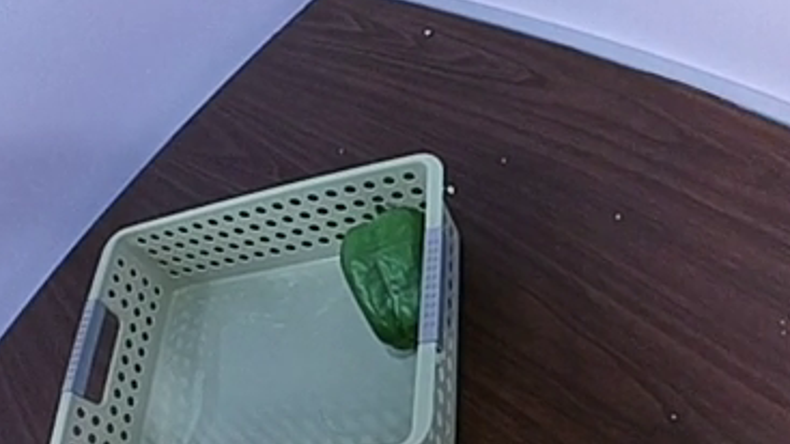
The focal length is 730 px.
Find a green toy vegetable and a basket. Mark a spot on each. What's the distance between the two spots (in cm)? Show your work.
Green toy vegetable: at (384, 251), depth ≈ 46.5 cm
Basket: at (248, 380), depth ≈ 53.5 cm
Gap in the image plane ≈ 14.3 cm
Depth gap = 53.5 - 46.5 = 7.0 cm
Distance = √(gap in the image plane² + depth gap²) = √(14.3² + 7.0²) = 15.9 cm
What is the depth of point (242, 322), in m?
0.566
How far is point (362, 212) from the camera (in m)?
0.525
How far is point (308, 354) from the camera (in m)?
0.528
